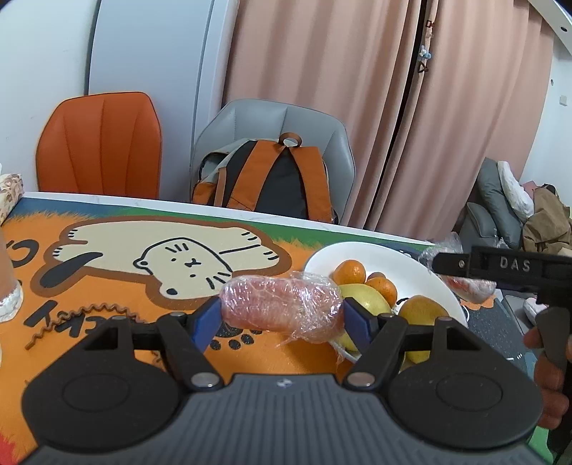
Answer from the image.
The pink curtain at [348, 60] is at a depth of 46.0in.
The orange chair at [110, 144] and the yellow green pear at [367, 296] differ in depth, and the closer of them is the yellow green pear.
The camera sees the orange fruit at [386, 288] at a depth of 10.7in.
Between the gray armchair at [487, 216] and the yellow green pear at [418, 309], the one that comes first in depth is the yellow green pear.
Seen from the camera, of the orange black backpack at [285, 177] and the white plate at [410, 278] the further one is the orange black backpack.
